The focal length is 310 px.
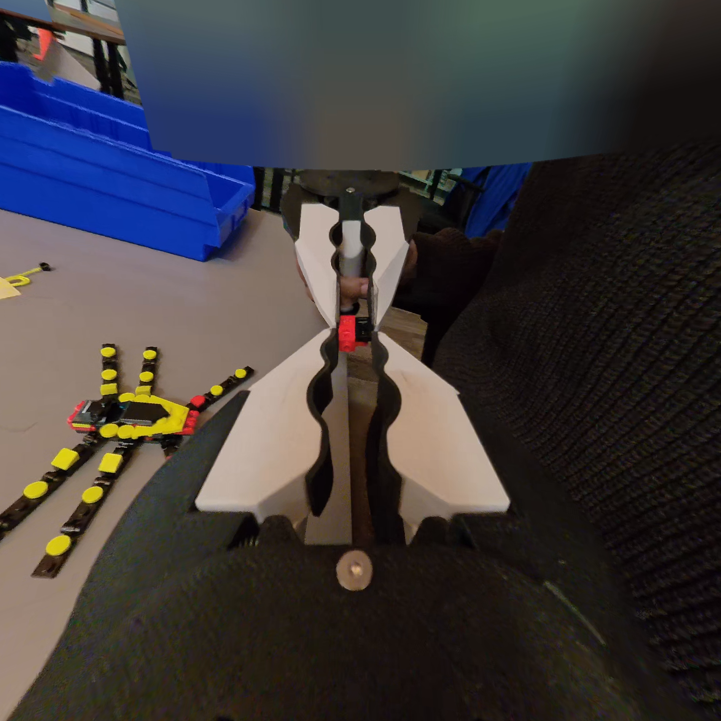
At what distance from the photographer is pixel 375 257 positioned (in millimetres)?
173

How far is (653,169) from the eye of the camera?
0.140 meters

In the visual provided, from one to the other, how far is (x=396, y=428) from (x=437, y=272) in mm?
300

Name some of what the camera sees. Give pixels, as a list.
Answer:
- black brick [363, 327]

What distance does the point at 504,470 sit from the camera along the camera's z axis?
0.071 m

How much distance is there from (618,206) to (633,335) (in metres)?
0.071

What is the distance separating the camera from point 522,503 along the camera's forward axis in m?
0.065

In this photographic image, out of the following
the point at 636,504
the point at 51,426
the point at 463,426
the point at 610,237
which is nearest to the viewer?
the point at 463,426

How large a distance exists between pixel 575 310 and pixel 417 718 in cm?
17.9

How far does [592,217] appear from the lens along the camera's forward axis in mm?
167

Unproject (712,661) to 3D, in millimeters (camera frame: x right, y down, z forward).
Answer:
(106, 90, 92)

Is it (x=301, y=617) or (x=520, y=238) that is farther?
(x=520, y=238)

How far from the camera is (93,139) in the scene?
281 millimetres

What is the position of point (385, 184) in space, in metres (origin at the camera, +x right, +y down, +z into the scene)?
(0.018, -0.125, 0.218)

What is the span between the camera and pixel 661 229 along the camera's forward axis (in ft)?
0.424

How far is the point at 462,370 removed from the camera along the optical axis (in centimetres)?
24.8

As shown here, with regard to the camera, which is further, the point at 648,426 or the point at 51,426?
the point at 51,426
